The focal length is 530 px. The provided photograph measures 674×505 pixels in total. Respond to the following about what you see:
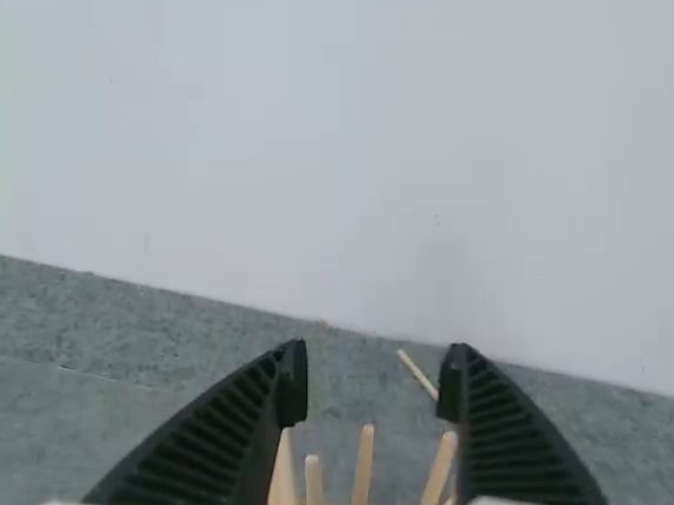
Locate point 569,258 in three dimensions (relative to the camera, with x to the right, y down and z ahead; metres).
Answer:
(0.198, 0.005, 0.459)

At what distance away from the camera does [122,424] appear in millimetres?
367

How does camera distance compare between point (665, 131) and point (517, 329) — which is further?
point (517, 329)

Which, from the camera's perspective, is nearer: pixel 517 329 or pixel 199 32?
pixel 199 32

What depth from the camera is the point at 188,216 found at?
1.579ft

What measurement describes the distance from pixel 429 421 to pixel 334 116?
9.72 inches

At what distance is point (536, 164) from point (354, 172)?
0.141 meters

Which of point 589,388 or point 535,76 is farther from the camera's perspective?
point 589,388

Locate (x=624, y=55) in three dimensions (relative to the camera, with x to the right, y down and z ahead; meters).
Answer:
(0.194, -0.133, 0.362)

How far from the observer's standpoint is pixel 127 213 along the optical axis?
48.6 cm

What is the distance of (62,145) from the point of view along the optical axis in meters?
0.455

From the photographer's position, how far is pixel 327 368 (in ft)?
1.439

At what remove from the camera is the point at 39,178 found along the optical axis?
0.476m

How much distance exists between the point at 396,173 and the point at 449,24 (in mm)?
119

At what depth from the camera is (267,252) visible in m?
0.494

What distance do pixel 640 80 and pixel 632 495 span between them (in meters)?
0.299

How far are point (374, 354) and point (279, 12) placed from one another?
27.9 cm

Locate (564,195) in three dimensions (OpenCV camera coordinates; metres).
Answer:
(0.180, -0.046, 0.425)

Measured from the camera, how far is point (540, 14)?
14.01 inches

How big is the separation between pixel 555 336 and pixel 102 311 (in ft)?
1.337

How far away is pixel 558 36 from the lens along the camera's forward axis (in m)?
0.361
